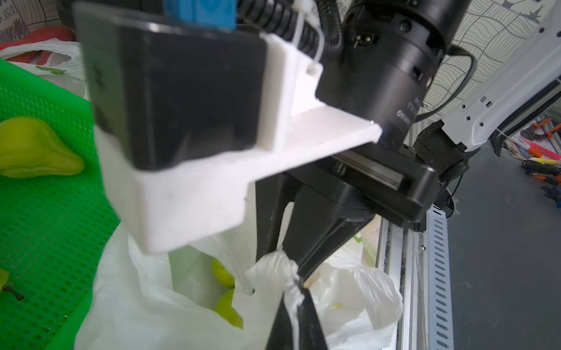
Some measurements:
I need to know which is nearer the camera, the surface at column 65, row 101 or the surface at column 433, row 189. surface at column 433, row 189
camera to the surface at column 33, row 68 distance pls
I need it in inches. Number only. 15.4
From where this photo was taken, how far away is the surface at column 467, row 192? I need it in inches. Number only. 20.6
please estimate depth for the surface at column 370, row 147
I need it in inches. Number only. 3.8
